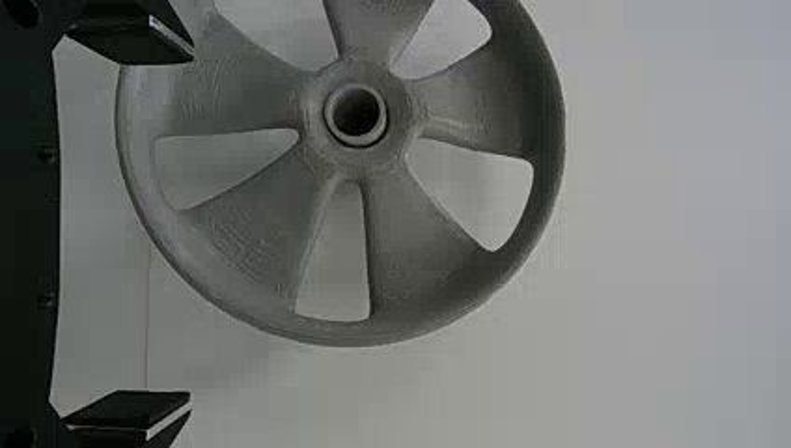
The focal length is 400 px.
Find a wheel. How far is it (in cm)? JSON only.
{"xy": [484, 107], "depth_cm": 28.8}
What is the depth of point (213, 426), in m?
0.339
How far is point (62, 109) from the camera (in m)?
0.370
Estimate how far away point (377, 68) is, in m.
0.251
